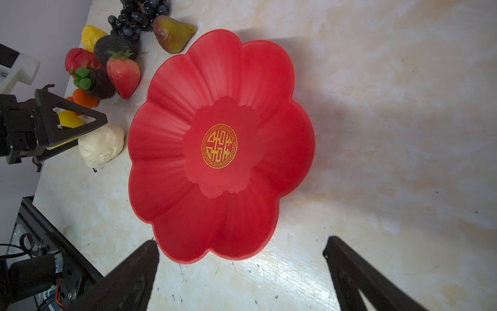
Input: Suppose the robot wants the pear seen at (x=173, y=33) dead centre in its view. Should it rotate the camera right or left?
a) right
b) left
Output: b
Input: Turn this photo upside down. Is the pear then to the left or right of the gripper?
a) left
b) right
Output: b
